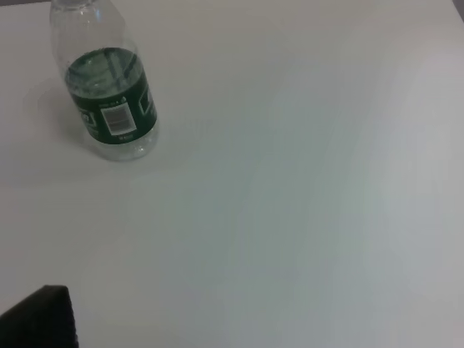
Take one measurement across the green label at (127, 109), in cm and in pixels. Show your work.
Physical size ≈ 5.7 cm
Opposite edges: (83, 122), (153, 102)
Size in pixels = √((153 − 83)² + (122 − 102)²) = 73 px
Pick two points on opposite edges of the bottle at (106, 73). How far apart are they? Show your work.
Physical size ≈ 5.8 cm
Opposite edges: (67, 89), (140, 61)
Size in pixels = √((140 − 67)² + (89 − 61)²) = 78 px
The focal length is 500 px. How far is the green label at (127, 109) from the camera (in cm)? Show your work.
Depth = focal length × physical size / size in pixels = 500 × 5.7 / 73 = 39.0 cm
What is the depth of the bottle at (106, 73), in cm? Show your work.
Depth = focal length × physical size / size in pixels = 500 × 5.8 / 78 = 37.2 cm
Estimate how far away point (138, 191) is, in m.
0.421
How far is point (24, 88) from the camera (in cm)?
49.7
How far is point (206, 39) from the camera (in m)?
0.538
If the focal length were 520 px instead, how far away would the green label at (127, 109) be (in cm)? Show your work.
Depth = focal length × physical size / size in pixels = 520 × 5.7 / 73 = 40.6 cm
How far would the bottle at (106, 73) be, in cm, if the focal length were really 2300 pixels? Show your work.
Depth = focal length × physical size / size in pixels = 2300 × 5.8 / 78 = 171.0 cm
